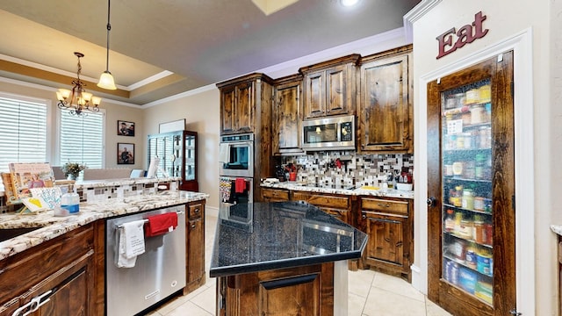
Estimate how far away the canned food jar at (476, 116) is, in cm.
178.5
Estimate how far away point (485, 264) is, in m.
1.728
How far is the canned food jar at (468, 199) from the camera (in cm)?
183.9
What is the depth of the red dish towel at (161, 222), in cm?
180.8
